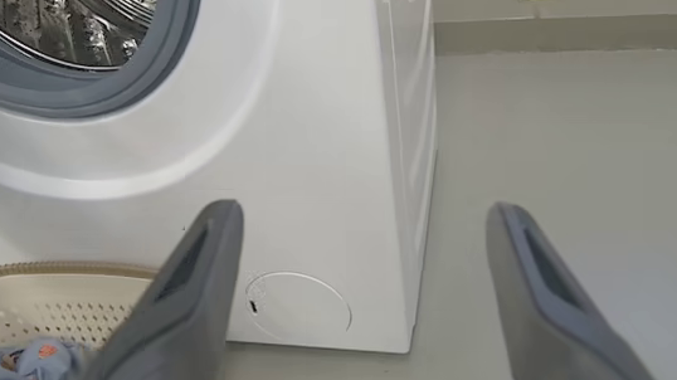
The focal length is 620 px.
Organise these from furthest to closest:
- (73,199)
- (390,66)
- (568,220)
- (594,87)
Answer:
1. (594,87)
2. (568,220)
3. (73,199)
4. (390,66)

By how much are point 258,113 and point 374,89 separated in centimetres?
9.5

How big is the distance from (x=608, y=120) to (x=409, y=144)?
0.50 metres

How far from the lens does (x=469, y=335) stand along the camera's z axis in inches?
26.13

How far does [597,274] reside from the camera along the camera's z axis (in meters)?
0.71

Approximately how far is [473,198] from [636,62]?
0.49 metres

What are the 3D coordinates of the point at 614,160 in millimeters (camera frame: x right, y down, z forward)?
(385, -41, 869)

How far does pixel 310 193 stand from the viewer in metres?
0.52

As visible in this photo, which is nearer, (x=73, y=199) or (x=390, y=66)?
(x=390, y=66)

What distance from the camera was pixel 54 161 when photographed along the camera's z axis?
1.907 ft

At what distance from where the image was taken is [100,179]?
0.58 m

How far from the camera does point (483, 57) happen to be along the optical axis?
118.3 cm

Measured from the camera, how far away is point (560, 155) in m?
0.90

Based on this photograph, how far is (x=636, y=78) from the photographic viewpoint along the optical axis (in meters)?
1.04

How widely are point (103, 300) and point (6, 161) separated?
16.6 centimetres

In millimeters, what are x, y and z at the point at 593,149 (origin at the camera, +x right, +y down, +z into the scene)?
(366, -59, 895)

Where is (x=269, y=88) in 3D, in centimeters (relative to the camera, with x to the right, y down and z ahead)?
(-5.2, -7.6, 46.4)

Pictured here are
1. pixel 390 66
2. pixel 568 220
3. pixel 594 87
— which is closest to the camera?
pixel 390 66

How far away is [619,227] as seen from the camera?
0.76 metres

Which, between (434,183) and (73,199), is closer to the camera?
(73,199)

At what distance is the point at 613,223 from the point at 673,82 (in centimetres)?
39.4

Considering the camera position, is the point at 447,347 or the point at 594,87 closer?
the point at 447,347

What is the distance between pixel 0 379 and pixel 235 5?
40.1 centimetres
